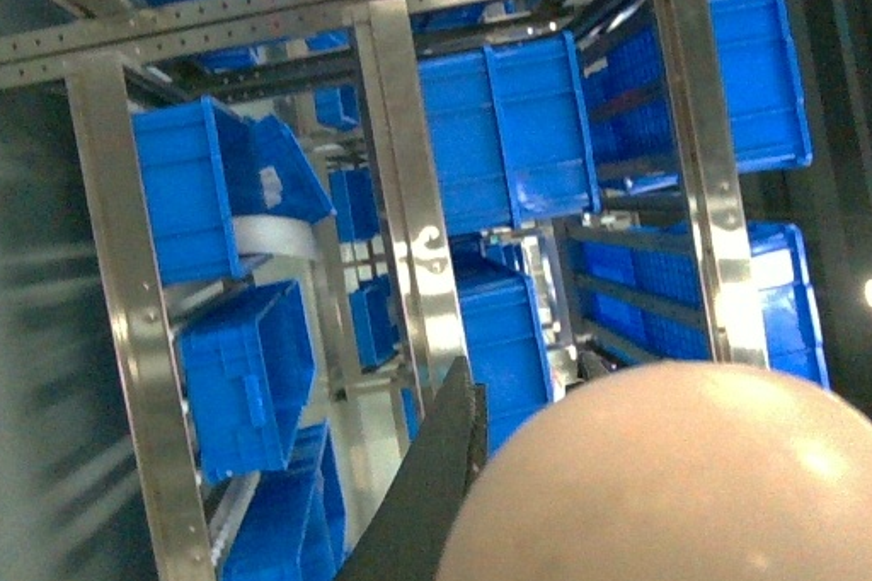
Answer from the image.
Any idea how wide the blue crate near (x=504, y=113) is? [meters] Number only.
0.30
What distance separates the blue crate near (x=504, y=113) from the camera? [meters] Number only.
1.33
